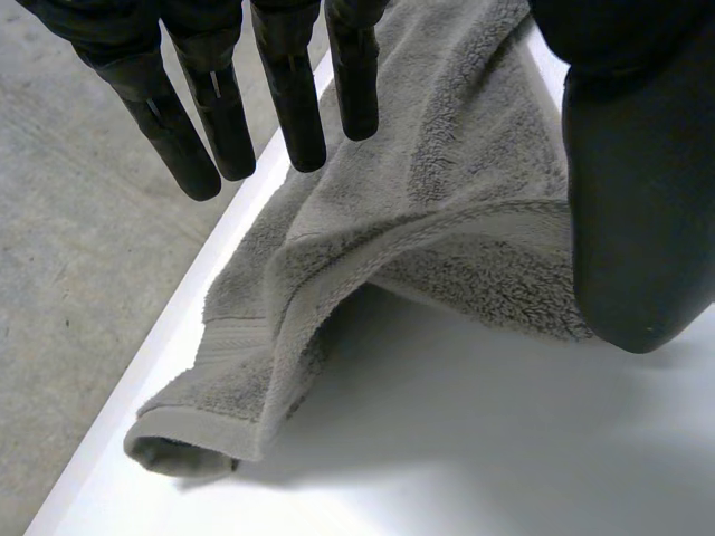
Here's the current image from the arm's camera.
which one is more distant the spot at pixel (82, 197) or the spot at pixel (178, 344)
The spot at pixel (82, 197)
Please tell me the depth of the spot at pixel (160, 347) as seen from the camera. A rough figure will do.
584 millimeters
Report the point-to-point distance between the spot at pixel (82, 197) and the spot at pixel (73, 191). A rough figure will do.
13 millimeters
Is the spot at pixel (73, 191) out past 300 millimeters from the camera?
Yes
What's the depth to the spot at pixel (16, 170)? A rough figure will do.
591 millimeters
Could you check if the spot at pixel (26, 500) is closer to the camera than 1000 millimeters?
Yes
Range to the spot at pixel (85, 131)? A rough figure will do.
643 millimeters
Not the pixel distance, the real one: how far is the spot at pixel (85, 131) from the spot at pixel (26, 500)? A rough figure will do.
513 millimeters
